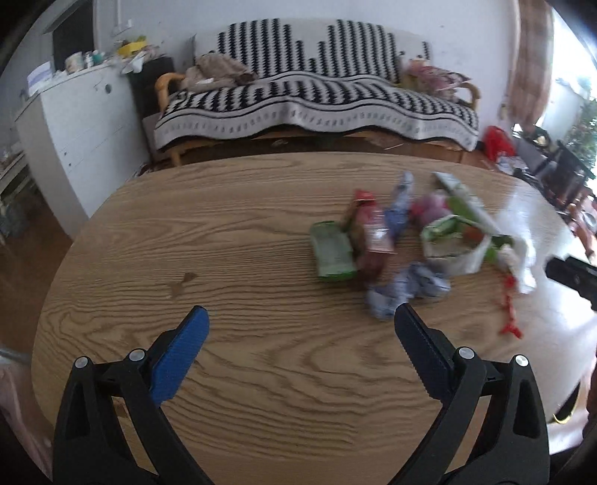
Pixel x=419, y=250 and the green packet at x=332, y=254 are 12.2 cm apart.
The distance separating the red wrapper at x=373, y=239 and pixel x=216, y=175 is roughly 30.8 cm.
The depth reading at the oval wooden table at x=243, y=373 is 16.9 cm.
